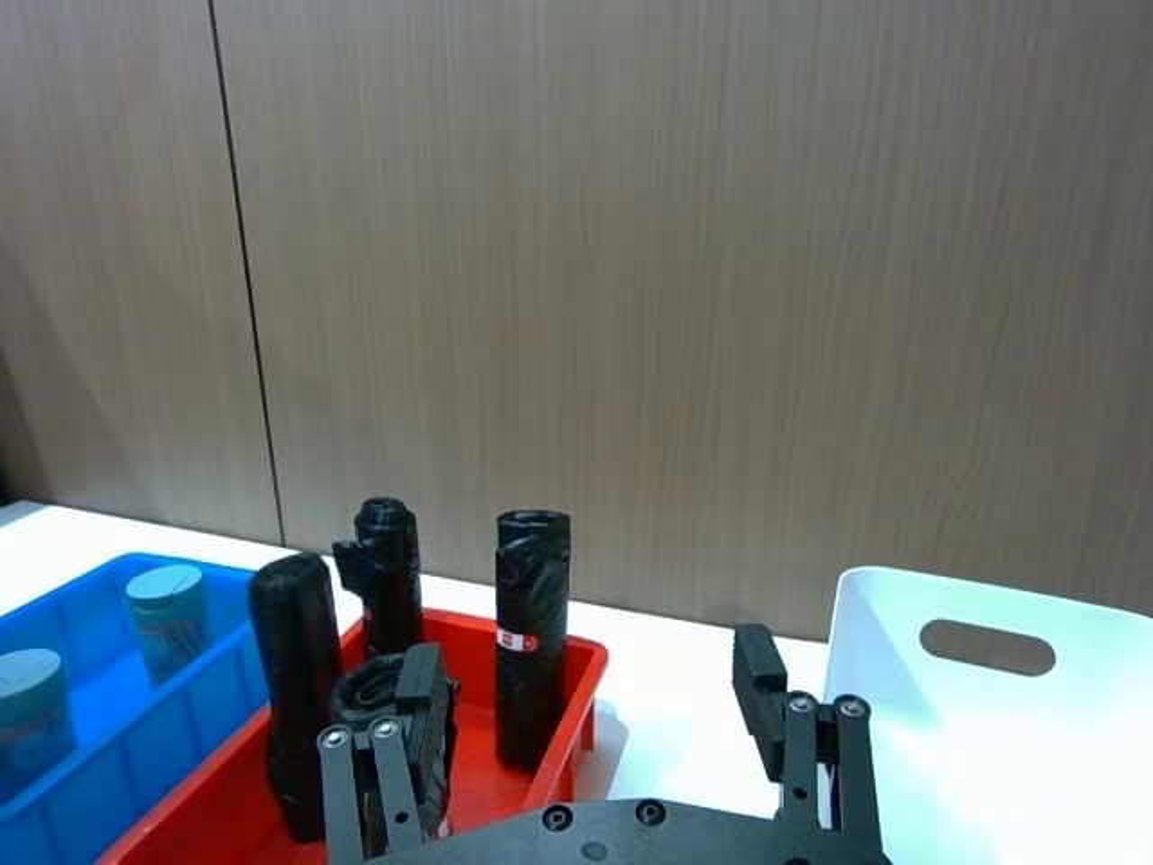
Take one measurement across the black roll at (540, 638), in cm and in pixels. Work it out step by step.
Physical span ≈ 4.1 cm
Edges: (498, 638), (564, 638)
Span in the image = 564 - 498 = 66 px
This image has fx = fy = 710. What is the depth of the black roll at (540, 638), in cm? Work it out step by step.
Distance = focal length · physical span / span in the image = 710 · 4.1 / 66 = 44.1 cm
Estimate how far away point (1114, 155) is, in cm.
43.2
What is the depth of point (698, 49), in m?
0.488
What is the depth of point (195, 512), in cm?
77.2
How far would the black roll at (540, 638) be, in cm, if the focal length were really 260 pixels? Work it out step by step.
Distance = focal length · physical span / span in the image = 260 · 4.1 / 66 = 16.2 cm
